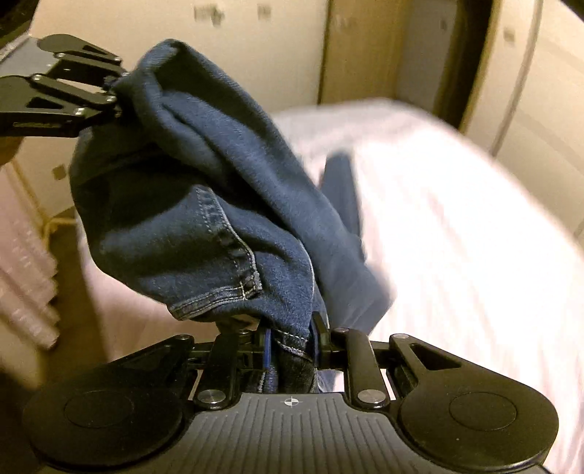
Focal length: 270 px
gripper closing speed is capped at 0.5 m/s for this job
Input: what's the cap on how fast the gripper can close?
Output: 0.5 m/s
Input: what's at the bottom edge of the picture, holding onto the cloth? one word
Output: gripper
Input: What's nearer the camera in this picture, the spot at pixel 171,363 or the spot at pixel 249,71?
Output: the spot at pixel 171,363
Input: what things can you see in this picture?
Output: denim clothing, white bedding, black gripper, a hand
Input: distance camera the spot at pixel 255,33
(Unit: m)
Output: 1.202 m
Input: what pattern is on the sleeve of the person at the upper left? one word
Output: striped
Input: Tell me which of the bed at 456,226 and the spot at pixel 422,305 sits nearer to the lens.
Output: the spot at pixel 422,305
